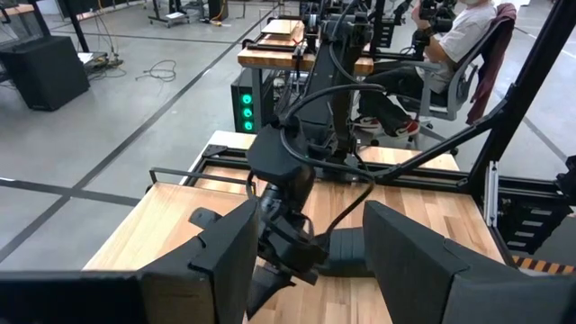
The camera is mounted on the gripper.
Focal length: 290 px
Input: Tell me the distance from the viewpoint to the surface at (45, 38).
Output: Approx. 2959 mm.
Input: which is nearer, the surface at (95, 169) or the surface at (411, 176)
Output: The surface at (411, 176).
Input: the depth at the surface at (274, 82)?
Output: Approx. 2576 mm.
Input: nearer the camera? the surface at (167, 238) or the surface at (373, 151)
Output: The surface at (167, 238).
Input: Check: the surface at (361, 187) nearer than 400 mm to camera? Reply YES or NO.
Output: NO.
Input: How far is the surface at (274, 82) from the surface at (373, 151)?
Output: Approx. 1843 mm.
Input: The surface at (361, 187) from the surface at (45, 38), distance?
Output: Approx. 3723 mm.
